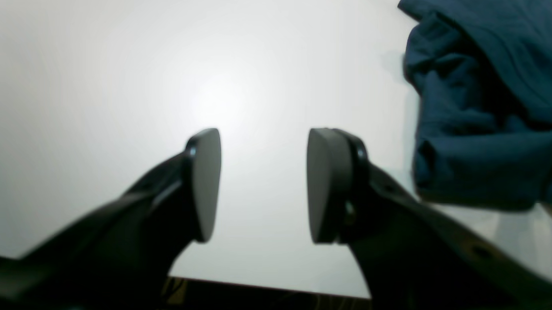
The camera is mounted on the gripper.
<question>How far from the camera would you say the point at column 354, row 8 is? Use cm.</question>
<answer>I'd say 32.5 centimeters.</answer>
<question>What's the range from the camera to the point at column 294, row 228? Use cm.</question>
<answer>About 21.8 centimeters from the camera.</answer>
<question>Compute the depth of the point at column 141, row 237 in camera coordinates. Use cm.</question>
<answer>The camera is 7.0 centimeters from the point at column 141, row 237.</answer>
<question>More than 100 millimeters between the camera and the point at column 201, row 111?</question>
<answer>yes</answer>
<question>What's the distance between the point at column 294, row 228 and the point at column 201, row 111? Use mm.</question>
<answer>They're about 131 millimeters apart.</answer>
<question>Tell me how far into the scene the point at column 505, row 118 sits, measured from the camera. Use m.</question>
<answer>The depth is 0.274 meters.</answer>
